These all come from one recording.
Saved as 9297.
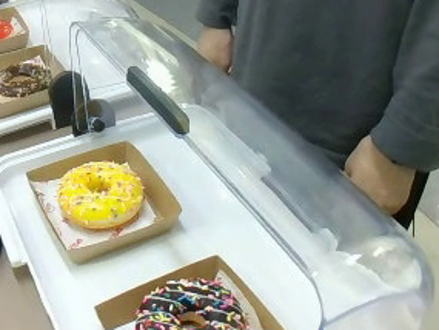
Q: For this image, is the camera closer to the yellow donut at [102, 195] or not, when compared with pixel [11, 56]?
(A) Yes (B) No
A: (A)
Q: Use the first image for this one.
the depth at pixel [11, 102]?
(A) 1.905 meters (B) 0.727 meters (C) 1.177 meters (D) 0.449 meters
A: (B)
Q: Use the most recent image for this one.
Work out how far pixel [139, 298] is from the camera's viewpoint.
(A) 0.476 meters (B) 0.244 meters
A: (A)
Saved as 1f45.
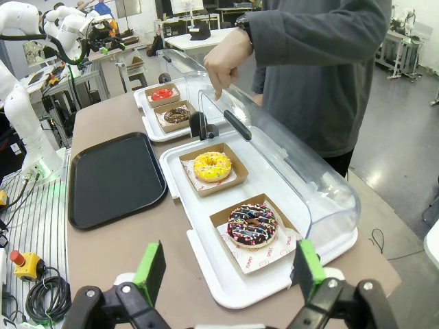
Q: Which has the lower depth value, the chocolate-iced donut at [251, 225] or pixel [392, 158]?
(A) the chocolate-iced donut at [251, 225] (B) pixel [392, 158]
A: (A)
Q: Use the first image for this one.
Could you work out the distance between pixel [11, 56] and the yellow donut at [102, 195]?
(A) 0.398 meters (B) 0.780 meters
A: (A)
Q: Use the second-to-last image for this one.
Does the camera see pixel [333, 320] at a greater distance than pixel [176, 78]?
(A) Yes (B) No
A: (B)
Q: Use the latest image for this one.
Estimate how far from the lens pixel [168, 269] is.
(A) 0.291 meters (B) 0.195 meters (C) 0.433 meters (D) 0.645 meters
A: (C)
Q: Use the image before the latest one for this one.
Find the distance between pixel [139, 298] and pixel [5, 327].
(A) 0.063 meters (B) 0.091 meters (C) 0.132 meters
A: (C)
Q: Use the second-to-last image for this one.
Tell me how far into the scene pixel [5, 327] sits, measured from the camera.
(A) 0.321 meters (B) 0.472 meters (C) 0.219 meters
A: (B)
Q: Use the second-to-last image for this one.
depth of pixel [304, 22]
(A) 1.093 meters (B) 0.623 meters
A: (B)
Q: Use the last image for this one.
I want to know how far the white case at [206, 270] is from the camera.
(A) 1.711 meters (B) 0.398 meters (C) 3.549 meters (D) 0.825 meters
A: (B)
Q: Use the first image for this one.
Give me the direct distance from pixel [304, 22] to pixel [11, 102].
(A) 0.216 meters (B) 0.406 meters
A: (B)
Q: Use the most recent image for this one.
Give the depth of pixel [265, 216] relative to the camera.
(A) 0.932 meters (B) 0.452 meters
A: (B)
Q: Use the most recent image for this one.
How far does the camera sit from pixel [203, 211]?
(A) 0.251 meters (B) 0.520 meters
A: (B)
